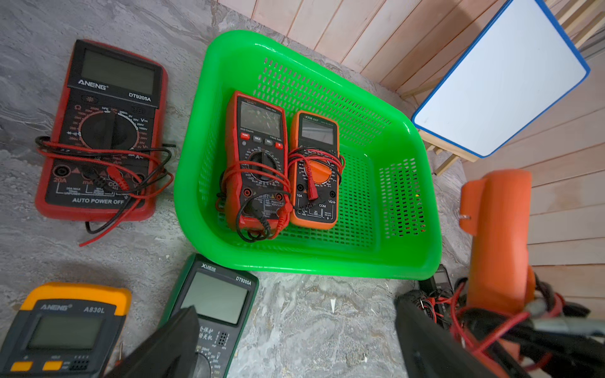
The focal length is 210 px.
(1) Which lies at the greater depth: the surface at <258, 297> or the surface at <226, 253>?
(A) the surface at <258, 297>
(B) the surface at <226, 253>
Solution: (A)
(2) Which lies at the greater depth: the surface at <81, 203> or the surface at <363, 351>?
(A) the surface at <81, 203>
(B) the surface at <363, 351>
Solution: (B)
(3) Which lies at the greater depth: the surface at <370, 330> or the surface at <59, 323>?
(A) the surface at <370, 330>
(B) the surface at <59, 323>
Solution: (A)
